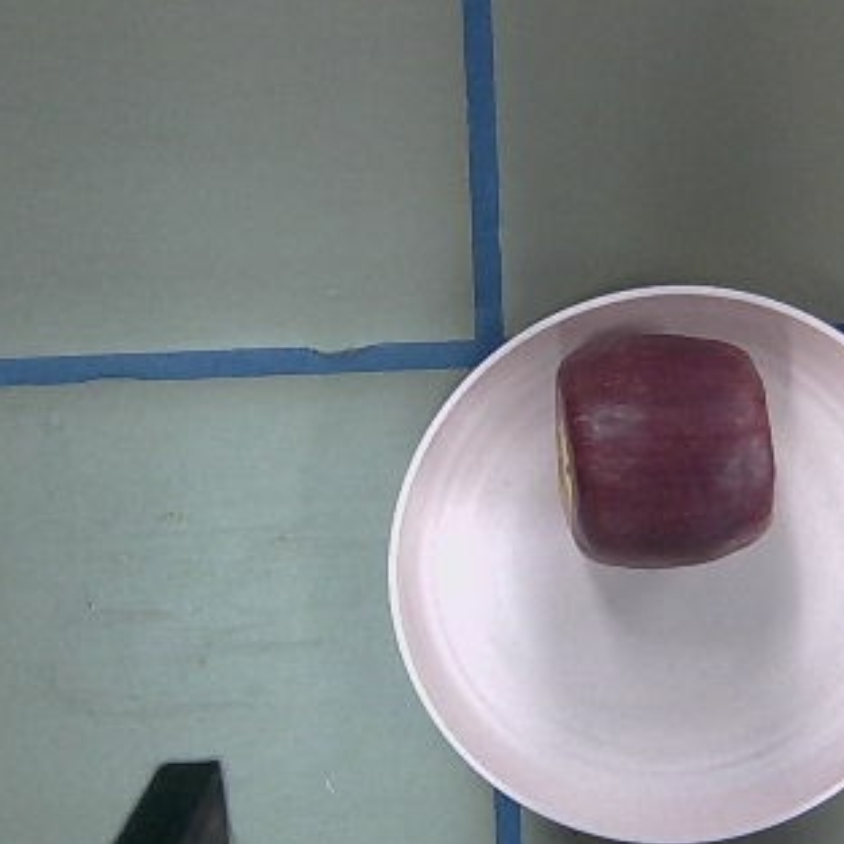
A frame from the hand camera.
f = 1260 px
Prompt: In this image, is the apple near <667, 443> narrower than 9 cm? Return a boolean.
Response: True

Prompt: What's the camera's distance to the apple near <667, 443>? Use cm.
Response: That's 38.1 cm.

